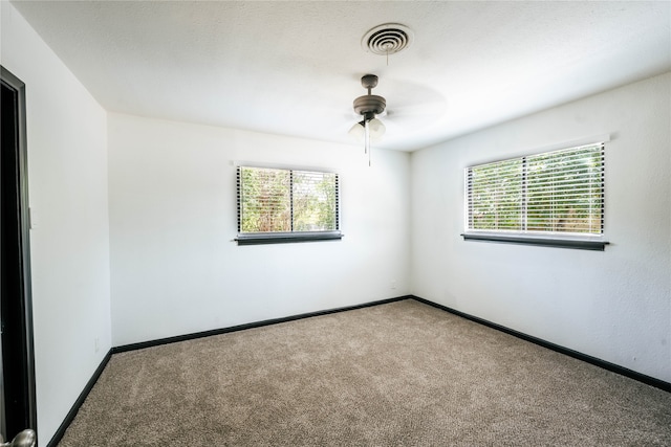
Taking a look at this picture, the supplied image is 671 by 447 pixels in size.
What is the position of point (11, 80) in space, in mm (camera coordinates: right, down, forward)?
(-1548, -685, 1338)

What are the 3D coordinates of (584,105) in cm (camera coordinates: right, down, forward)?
(228, -108, 257)

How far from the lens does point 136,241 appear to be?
2.91 meters

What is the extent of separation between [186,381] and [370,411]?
1526 mm

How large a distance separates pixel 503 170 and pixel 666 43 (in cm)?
163

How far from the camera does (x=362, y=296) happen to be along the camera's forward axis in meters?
4.21

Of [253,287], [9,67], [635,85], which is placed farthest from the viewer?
[253,287]

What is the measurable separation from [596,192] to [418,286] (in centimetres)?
256

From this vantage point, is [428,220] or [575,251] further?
[428,220]

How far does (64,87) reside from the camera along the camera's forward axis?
193 centimetres

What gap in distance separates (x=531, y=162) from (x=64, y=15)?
388 cm

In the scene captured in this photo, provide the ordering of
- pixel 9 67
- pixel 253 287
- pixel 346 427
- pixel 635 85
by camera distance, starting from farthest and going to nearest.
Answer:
pixel 253 287, pixel 635 85, pixel 346 427, pixel 9 67

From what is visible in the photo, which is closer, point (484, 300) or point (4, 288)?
point (4, 288)

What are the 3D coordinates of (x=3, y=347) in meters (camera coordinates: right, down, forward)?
(-1.62, 0.61, 1.37)

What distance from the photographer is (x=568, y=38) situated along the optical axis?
5.54 feet

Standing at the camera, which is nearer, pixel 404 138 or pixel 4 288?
pixel 4 288

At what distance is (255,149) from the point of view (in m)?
3.45

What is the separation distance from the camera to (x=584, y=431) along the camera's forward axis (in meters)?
1.74

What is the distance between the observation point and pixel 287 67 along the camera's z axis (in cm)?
201

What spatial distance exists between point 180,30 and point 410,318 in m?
3.68

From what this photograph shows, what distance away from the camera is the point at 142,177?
2916 millimetres

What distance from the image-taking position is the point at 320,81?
7.23 ft

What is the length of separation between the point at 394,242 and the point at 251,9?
11.9ft
